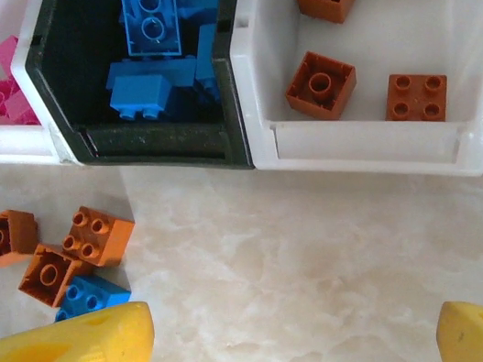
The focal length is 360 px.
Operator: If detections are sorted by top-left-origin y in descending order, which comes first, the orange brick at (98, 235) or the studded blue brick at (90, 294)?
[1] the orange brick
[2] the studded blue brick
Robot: 2
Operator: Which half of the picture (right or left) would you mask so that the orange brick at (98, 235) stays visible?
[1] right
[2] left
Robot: 1
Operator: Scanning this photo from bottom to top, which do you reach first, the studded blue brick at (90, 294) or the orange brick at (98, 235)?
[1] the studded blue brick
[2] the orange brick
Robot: 1
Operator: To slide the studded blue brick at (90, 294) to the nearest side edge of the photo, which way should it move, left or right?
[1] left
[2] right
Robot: 1
